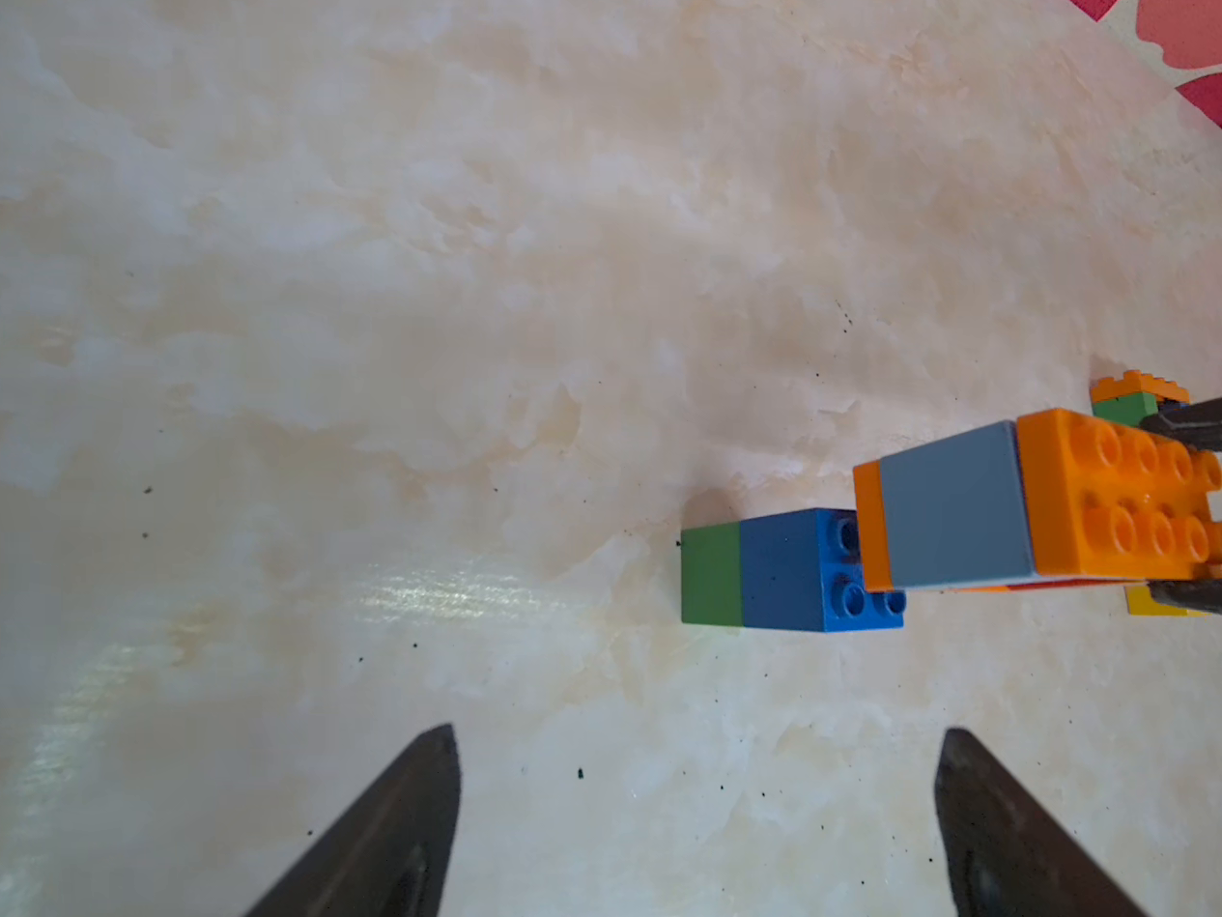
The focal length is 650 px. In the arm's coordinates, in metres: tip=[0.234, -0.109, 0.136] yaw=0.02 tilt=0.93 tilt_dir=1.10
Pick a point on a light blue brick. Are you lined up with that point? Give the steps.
Light blue brick: pixel (952, 516)
Going straight down, the gripper lands at: (475, 682)
Error right in the picture ≈ 0.075 m
Error up in the picture ≈ 0.039 m
Picture right, in the arm's axes = (cos(yaw), sin(yaw)) = (cos(0.02), sin(0.02)) = (1.000, 0.020)
Picture up, in the arm's axes = (-sin(yaw), cos(yaw)) = (-0.020, 1.000)
Move = error right × picture right + error up × picture up = 0.075 × (1.000, 0.020) + 0.039 × (-0.020, 1.000) = (0.074, 0.041) m
New position = tip + move = (0.234, -0.109) + (0.074, 0.041) = (0.308, -0.068) m
Distance to move = √(0.074² + 0.041²) = 0.085 m
Lined up (within 0.02 m)? 0.085 ≥ 0.02, so no
